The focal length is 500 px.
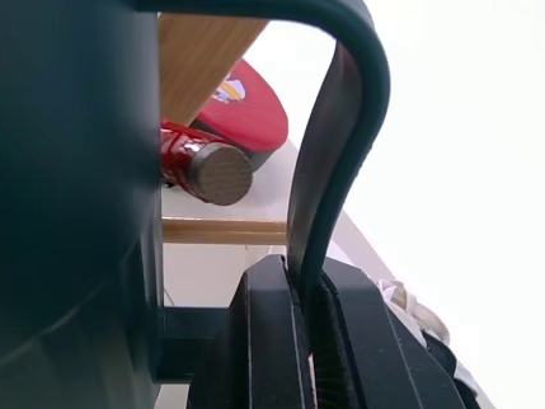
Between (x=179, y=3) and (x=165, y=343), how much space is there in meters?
0.07

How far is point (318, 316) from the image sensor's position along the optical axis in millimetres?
76

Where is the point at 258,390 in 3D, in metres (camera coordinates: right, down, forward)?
(-0.002, 0.023, 0.060)

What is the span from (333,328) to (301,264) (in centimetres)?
1.2

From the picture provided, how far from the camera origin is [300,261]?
7.8 centimetres

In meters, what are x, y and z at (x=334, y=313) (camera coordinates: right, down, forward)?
(0.009, 0.016, 0.072)

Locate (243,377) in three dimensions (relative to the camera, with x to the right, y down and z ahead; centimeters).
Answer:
(-0.4, 2.2, 6.2)

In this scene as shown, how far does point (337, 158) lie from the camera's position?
0.07m

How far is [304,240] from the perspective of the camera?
0.250 ft

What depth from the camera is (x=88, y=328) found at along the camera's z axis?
0.07 meters

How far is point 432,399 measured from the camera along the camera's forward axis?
61mm

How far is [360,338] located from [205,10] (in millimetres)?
45

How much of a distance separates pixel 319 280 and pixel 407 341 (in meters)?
0.02

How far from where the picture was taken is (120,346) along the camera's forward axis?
0.257 feet

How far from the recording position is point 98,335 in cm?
7.2

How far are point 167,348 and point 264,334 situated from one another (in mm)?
39

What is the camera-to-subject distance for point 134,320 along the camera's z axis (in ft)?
0.26
